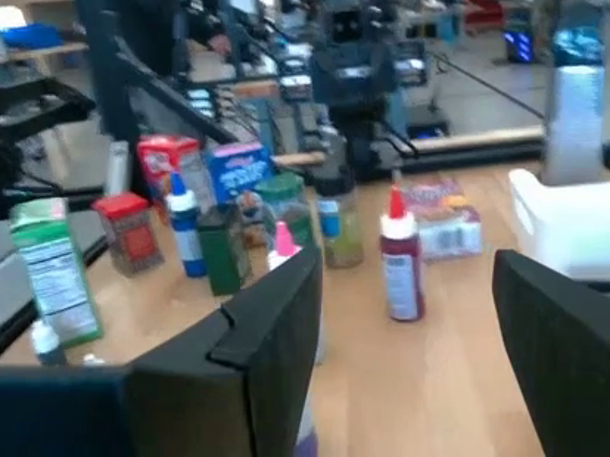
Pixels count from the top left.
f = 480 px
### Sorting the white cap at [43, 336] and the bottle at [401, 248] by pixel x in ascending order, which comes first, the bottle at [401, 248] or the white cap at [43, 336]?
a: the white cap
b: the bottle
a

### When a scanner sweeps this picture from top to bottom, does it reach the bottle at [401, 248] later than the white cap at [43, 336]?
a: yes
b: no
b

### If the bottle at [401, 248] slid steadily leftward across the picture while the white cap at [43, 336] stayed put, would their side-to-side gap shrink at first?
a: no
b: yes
b

